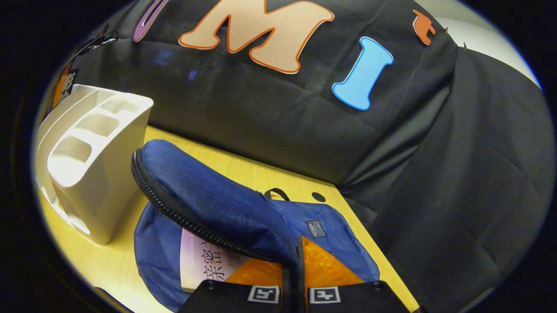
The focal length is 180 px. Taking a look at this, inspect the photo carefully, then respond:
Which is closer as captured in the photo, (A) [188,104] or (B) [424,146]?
(A) [188,104]

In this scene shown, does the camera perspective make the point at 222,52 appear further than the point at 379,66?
No

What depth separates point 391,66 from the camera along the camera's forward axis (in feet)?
1.457

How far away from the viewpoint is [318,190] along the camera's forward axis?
0.593m

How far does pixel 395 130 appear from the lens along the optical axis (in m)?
0.574

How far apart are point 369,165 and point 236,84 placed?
589 mm

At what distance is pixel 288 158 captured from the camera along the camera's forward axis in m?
0.593

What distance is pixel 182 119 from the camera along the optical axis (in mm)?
482

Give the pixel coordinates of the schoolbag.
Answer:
[220,209]

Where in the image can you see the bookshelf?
(94, 166)

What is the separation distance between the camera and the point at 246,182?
464 millimetres

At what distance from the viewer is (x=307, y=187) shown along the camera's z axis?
1.899 feet

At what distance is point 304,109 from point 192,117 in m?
0.343

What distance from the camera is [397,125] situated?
56.6cm

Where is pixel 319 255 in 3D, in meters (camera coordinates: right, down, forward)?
(0.026, 0.076, 0.098)

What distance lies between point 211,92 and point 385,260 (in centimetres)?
72.5

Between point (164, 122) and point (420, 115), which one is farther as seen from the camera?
point (420, 115)

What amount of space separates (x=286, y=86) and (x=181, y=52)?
349 mm

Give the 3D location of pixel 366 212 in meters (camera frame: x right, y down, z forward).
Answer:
(0.439, 0.318, 0.757)
